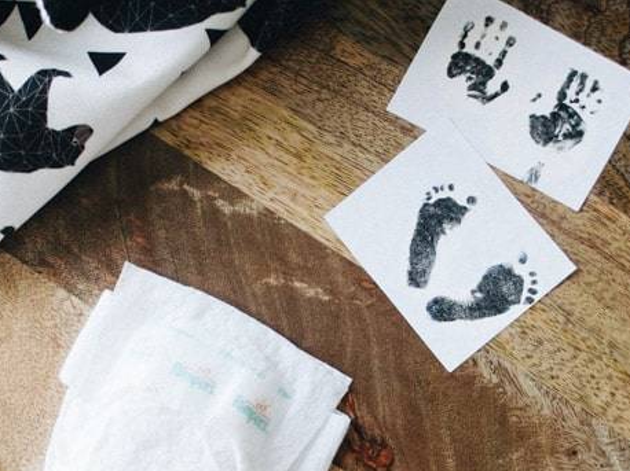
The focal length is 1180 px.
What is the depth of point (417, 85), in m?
0.730
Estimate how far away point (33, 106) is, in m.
0.686
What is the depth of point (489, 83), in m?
0.729
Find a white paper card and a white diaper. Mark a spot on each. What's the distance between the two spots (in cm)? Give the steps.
White paper card: pixel (519, 94), depth ≈ 72.7 cm
White diaper: pixel (178, 440), depth ≈ 69.1 cm
Difference in the image plane ≈ 29.6 cm
Depth difference = 72.7 - 69.1 = 3.6 cm
Distance = sqrt(difference in the image plane^2 + depth difference^2) = sqrt(29.6^2 + 3.6^2) = 29.8 cm
